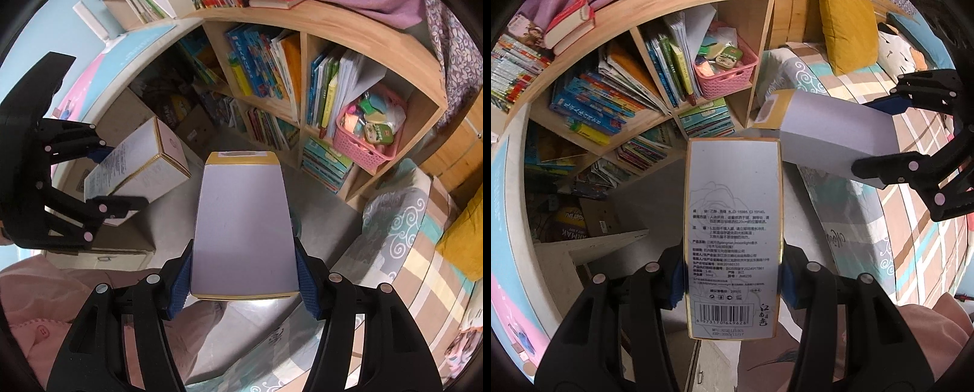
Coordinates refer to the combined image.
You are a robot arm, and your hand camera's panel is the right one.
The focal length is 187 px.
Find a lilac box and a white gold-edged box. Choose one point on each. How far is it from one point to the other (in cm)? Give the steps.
Lilac box: at (826, 142), depth ≈ 11.0 cm
White gold-edged box: at (734, 217), depth ≈ 8.5 cm
Gap in the image plane ≈ 7.6 cm
Depth gap = 11.0 - 8.5 = 2.5 cm
Total distance = √(gap in the image plane² + depth gap²) = √(7.6² + 2.5²) = 8.0 cm
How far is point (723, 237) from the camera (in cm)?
8.4
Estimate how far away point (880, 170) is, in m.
0.091
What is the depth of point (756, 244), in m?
0.083
